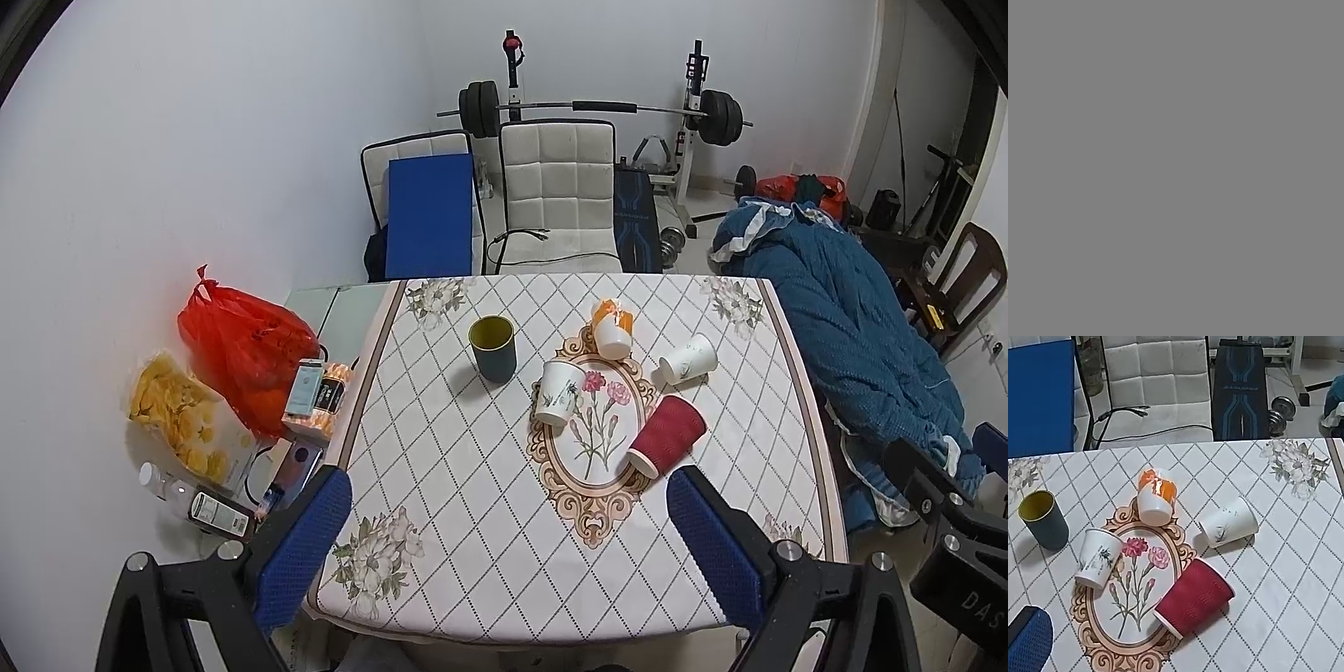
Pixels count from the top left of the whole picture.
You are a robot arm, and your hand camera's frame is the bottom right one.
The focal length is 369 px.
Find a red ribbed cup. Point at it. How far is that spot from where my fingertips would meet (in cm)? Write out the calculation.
Where the fingertips would meet: pixel (1207, 605), depth ≈ 12.9 cm
Red ribbed cup: pixel (1194, 600), depth ≈ 52.6 cm
Forward = object depth − fingertip depth = 52.6 − 12.9 = 39.7 cm
Right of the fingertips ≈ -1.5 cm
Down from the fingertips ≈ 10.4 cm
Distance = √(forward² + right² + down²) = √(39.7² + (-1.5)² + 10.4²) = 41.1 cm
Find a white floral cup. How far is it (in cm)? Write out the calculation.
Position in the image: (1097, 558)
Edge pixels: (1086, 586), (1107, 532)
Size in pixels = √((1107 − 1086)² + (586 − 532)²) = 58 px
True size ≈ 9.7 cm
Distance from the camera = focal length × true size / size in pixels = 369 × 9.7 / 58 = 61.7 cm
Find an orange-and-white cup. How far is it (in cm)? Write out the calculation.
Position in the image: (1155, 494)
Edge pixels: (1154, 527), (1158, 472)
Size in pixels = √((1158 − 1154)² + (527 − 472)²) = 55 px
True size ≈ 10.0 cm
Distance from the camera = focal length × true size / size in pixels = 369 × 10.0 / 55 = 67.1 cm
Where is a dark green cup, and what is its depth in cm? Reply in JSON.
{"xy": [1045, 520], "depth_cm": 59.1}
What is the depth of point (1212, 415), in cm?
139.1
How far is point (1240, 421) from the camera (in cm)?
180.5
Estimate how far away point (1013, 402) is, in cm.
119.7
